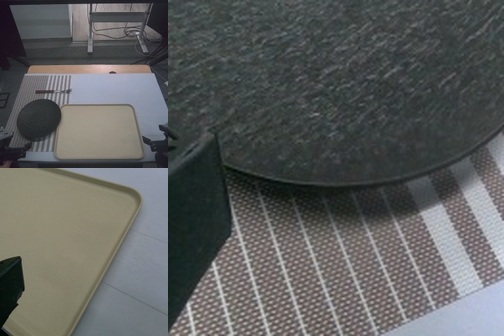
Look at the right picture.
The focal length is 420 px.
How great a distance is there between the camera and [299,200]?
181mm

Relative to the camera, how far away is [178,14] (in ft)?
0.699

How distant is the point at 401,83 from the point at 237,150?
78 millimetres

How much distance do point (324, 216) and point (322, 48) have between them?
83mm

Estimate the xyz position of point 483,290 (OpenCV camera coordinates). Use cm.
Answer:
(6.0, 5.0, 16.1)

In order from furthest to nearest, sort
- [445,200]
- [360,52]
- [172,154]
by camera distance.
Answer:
[360,52] > [445,200] > [172,154]

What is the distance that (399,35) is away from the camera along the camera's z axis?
0.680 ft

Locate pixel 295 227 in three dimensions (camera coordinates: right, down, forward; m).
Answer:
(-0.016, 0.025, 0.176)

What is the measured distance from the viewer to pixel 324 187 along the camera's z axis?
0.528 feet

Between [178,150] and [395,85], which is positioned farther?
[395,85]

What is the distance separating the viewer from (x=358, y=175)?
0.534ft

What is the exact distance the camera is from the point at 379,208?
178 mm

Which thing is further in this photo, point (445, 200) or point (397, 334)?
point (445, 200)

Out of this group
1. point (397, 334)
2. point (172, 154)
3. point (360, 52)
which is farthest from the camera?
point (360, 52)

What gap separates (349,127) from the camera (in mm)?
180

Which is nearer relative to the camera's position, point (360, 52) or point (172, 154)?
point (172, 154)

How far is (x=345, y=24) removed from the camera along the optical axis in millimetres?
213

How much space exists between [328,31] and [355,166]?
0.266 ft

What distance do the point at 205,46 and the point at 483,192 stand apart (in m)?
0.144

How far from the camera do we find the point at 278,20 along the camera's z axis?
215 mm

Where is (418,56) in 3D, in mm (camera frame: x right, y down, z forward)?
(40, -54, 199)

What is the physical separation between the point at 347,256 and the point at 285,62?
0.312ft

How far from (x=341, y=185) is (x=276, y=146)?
3.3 cm
